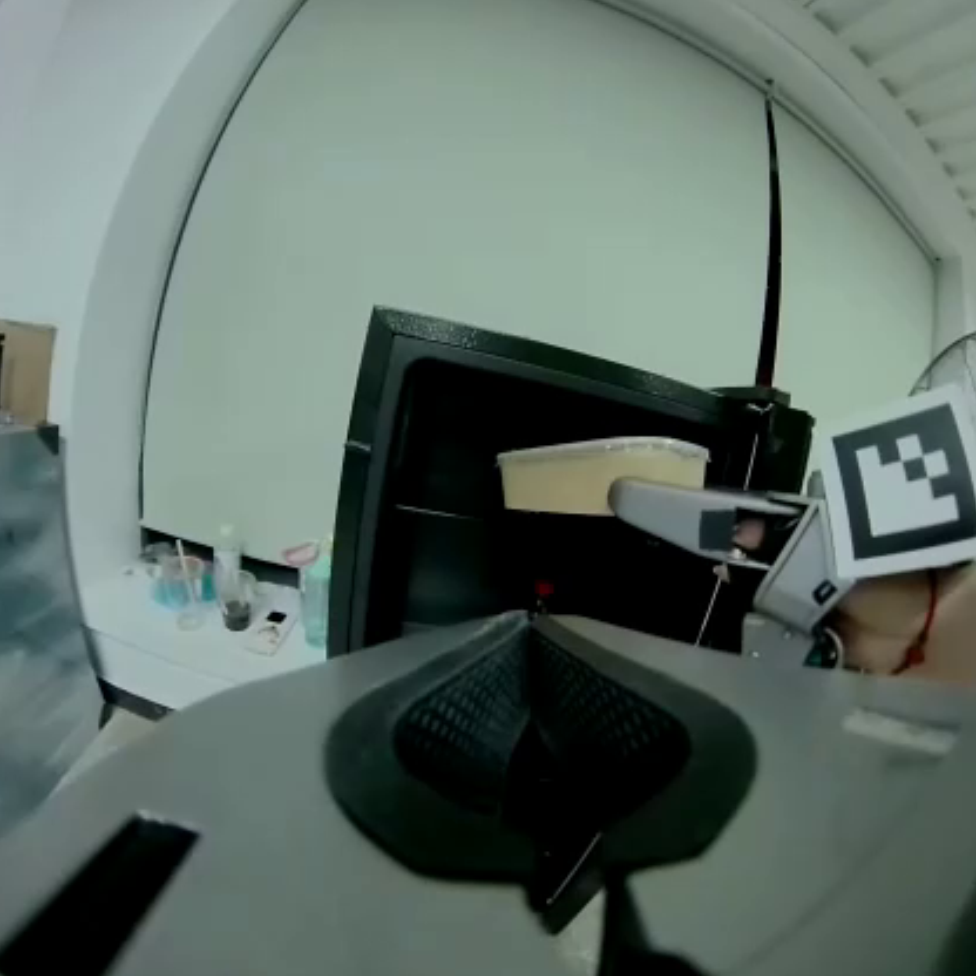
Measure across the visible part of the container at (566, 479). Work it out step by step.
Actual span ≈ 5.2 cm
Opposite edges: (600, 439), (609, 514)
Span in the image = √((609 − 600)² + (514 − 439)²) = 76 px
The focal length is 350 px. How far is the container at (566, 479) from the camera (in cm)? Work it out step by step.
Depth = focal length × actual span ÷ span in the image = 350 × 5.2 ÷ 76 = 23.9 cm
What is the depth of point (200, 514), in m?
0.72
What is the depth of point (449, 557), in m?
0.56
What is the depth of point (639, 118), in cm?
84.7
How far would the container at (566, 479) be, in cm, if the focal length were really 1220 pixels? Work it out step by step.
Depth = focal length × actual span ÷ span in the image = 1220 × 5.2 ÷ 76 = 83.5 cm
